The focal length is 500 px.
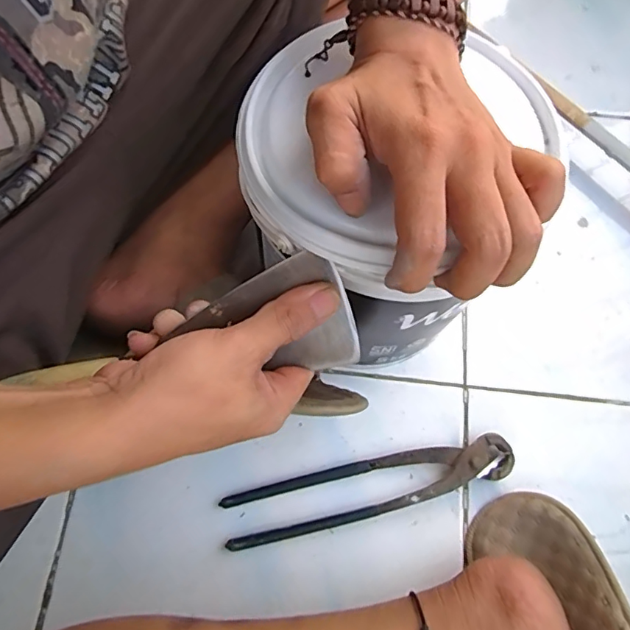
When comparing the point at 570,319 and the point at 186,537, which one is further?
the point at 570,319

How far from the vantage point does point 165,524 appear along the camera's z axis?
38.1 cm

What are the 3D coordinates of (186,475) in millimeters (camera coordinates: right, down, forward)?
(-100, 125, 393)

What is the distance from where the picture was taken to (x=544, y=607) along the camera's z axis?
31.5 centimetres

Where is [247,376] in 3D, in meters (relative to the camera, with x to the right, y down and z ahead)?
(-0.030, 0.028, 0.226)

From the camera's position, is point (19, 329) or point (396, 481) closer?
point (19, 329)

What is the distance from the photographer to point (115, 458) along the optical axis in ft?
0.657

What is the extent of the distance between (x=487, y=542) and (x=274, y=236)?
0.282 m

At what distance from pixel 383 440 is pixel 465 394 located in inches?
3.17

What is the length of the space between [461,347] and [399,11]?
0.276 meters

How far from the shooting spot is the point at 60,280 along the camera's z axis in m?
0.292

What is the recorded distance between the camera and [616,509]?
394mm

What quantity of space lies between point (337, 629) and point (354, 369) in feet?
0.605

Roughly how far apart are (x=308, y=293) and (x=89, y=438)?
11.5 centimetres

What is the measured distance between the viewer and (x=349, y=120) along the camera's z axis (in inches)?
8.43

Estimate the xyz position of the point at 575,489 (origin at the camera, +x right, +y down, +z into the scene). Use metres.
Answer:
(0.205, 0.138, 0.397)

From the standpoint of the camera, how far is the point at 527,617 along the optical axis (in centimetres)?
31.0

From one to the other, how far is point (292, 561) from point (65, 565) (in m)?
0.165

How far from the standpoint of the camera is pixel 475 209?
0.203m

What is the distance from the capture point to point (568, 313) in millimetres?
446

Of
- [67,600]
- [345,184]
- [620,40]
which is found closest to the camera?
[345,184]

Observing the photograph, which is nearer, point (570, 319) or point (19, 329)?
point (19, 329)

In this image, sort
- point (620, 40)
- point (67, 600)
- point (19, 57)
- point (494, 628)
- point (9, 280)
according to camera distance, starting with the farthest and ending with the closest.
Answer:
point (620, 40), point (67, 600), point (494, 628), point (9, 280), point (19, 57)
